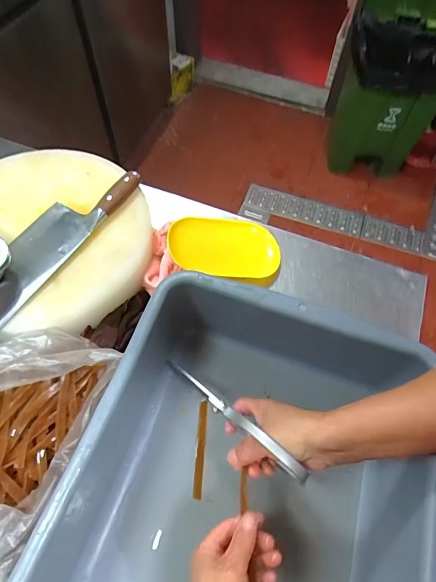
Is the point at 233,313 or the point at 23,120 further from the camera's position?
the point at 23,120

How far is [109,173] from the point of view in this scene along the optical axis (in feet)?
2.04

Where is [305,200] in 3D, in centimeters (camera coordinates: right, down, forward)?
(47.3, -49.2, 199.0)

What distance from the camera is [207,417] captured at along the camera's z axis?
0.51 metres

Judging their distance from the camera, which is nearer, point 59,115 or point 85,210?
point 85,210

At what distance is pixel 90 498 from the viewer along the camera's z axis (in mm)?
464

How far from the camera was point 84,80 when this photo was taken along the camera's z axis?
105.9cm

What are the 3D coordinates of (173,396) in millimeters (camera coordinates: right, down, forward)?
(-64, 150, 522)

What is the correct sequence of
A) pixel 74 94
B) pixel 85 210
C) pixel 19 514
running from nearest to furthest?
pixel 19 514
pixel 85 210
pixel 74 94

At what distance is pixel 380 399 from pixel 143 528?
0.33m

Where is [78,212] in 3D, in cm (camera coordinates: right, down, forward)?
(-22.1, -12.5, 58.2)

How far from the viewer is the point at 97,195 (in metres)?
0.60

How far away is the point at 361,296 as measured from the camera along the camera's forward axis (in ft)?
2.12

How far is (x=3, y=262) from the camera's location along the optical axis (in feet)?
1.66

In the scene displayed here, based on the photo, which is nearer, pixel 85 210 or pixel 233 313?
pixel 233 313

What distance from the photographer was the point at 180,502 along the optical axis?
0.48 meters

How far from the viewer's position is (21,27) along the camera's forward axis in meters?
1.00

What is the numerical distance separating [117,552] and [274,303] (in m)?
0.36

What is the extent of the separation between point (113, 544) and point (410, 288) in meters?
0.59

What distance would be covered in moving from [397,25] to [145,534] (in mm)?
2770

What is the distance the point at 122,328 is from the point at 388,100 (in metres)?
2.29

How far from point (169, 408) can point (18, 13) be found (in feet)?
3.60

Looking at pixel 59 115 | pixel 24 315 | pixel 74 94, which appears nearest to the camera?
pixel 24 315
